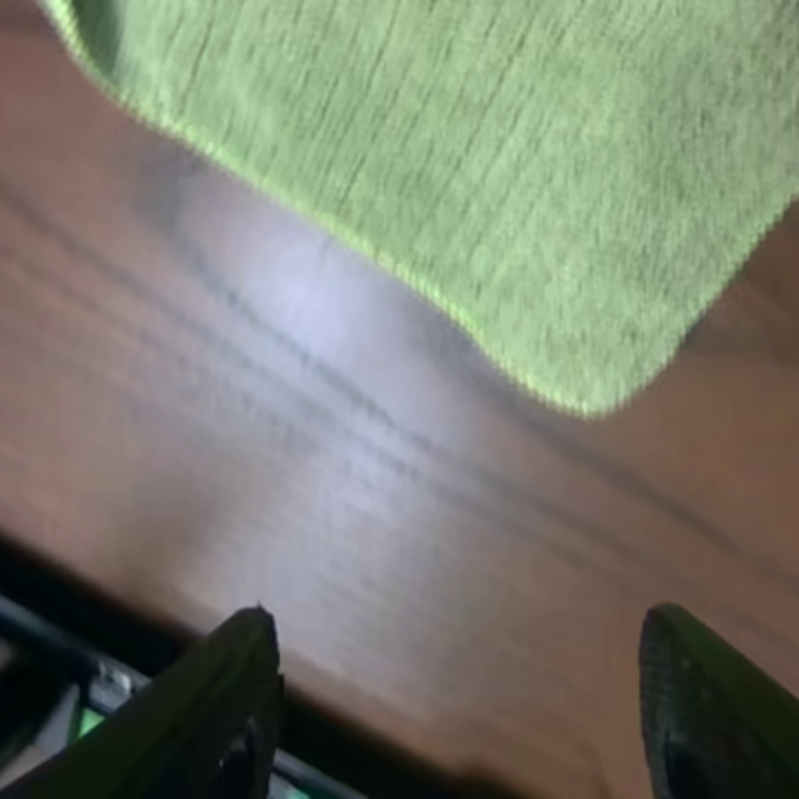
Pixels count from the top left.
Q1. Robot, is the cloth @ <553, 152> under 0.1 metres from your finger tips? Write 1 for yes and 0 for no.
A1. 0

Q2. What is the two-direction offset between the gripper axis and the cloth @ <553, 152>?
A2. right: 0.025 metres; up: 0.052 metres

